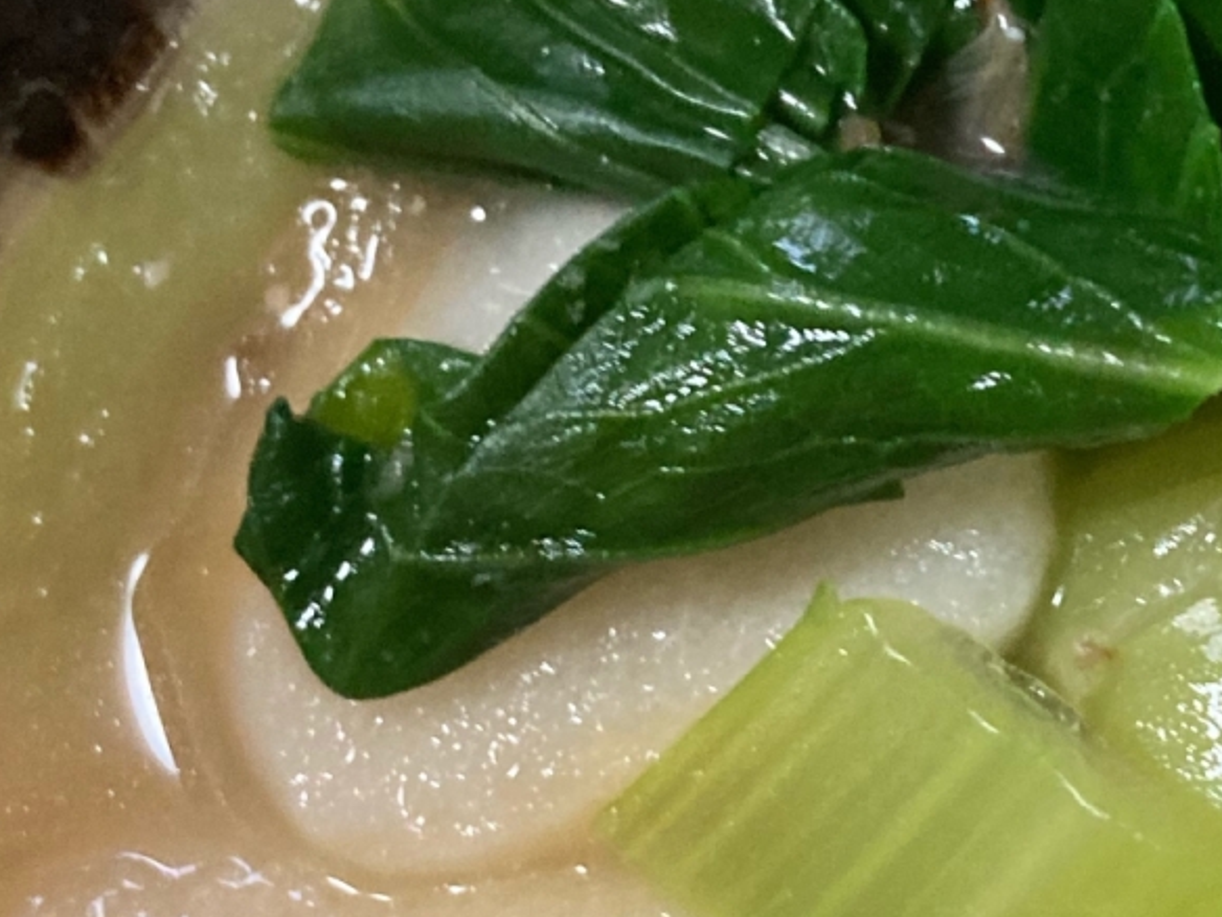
Query: How much length does the green leafy vegetable at <773, 352> have?
Result: 2 inches
Query: camera to the green leafy vegetable at <773, 352> distance pls
Result: 5 inches
